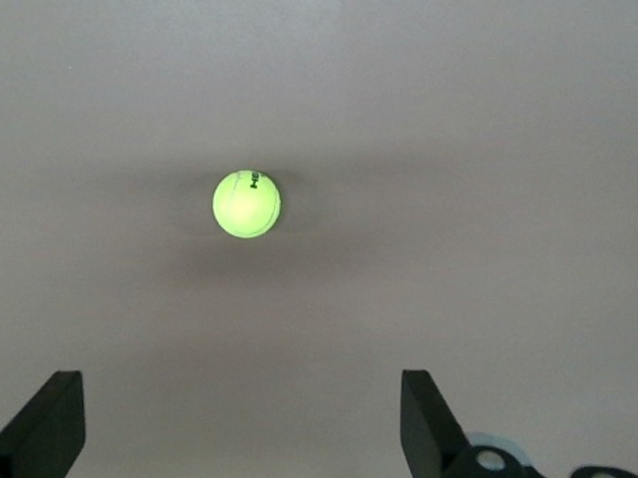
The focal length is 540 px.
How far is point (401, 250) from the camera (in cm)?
57.7
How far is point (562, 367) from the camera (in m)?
0.605
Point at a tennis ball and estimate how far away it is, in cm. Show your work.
Position in the image: (248, 196)
Edges: (213, 204), (280, 204)
Size in pixels = 280 - 213 = 67 px
Physical size ≈ 6.2 cm
Depth = focal length × physical size / size in pixels = 540 × 6.2 / 67 = 50.0 cm
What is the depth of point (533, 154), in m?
0.556
